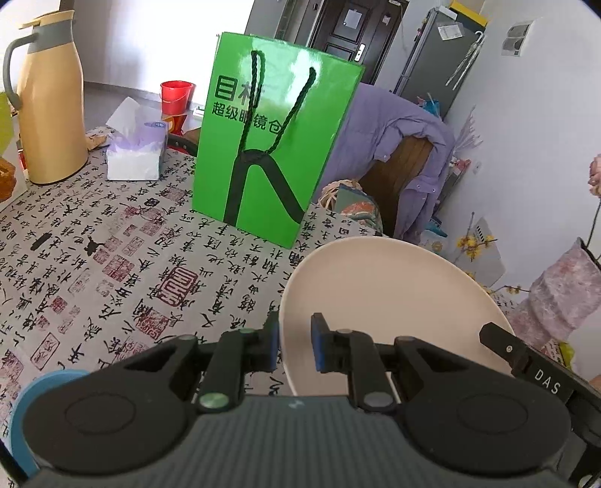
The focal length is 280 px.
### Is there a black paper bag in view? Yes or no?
no

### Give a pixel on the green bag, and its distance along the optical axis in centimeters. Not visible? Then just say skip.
(274, 139), 33.2 centimeters

